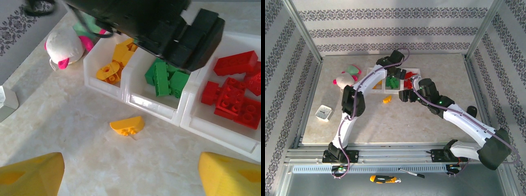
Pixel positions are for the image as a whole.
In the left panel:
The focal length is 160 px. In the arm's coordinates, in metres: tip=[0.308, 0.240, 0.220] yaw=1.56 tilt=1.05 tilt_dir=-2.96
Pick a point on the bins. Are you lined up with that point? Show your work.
Bins: at (150, 106)
Going straight down, the gripper lands at: (170, 186)
Gap right in the image ≈ -0.013 m
Gap up in the image ≈ 0.128 m
Image right, in the arm's axes = (cos(yaw), sin(yaw)) = (cos(1.56), sin(1.56)) = (0.011, 1.000)
Image up, in the arm's axes = (-sin(yaw), cos(yaw)) = (-1.000, 0.011)
Move = gap right × image right + gap up × image up = -0.013 × (0.011, 1.000) + 0.128 × (-1.000, 0.011) = (-0.128, -0.012) m
Goal = tip + move = (0.308, 0.240) + (-0.128, -0.012) = (0.180, 0.228) m
Distance to move = √((-0.128)² + (-0.012)²) = 0.129 m
Lined up (within 0.02 m)? 0.129 ≥ 0.02, so no
